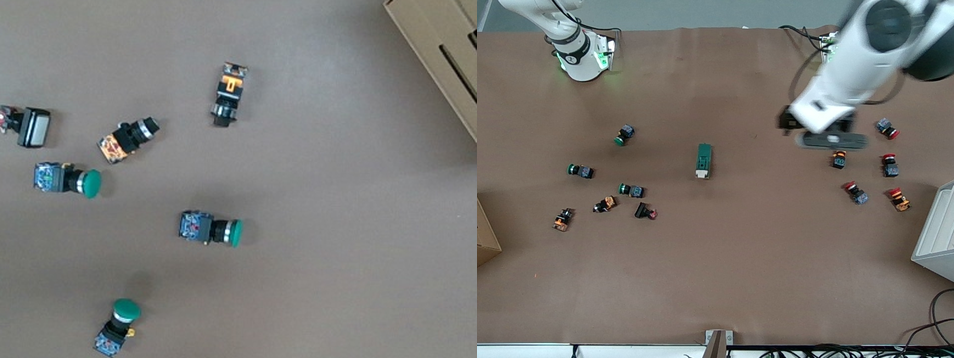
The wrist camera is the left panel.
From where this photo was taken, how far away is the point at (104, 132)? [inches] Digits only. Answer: 24.8
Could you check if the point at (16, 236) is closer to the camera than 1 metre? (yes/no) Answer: Yes
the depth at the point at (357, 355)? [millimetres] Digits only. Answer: 650
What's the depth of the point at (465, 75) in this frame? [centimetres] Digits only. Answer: 50.4
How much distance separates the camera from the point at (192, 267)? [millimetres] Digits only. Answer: 647
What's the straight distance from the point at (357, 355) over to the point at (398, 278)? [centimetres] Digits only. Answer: 12.6
